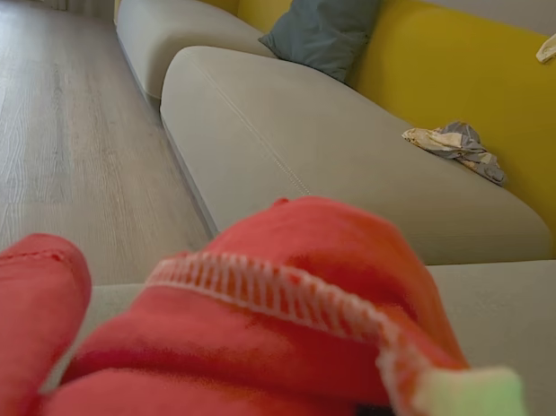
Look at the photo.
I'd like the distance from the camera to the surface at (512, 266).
The range from the camera to the surface at (512, 266) is 581mm.

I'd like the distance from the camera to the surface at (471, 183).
The range from the camera to the surface at (471, 183) is 821mm.

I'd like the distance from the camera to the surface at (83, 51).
The range from the camera to the surface at (83, 51) is 2232mm.

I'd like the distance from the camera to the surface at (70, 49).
The range from the camera to the surface at (70, 49) is 2208mm.

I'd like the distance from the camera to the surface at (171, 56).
The range from the camera to the surface at (171, 56) is 1548mm.

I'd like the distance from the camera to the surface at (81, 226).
The range from the camera to the surface at (81, 226) is 1045mm.

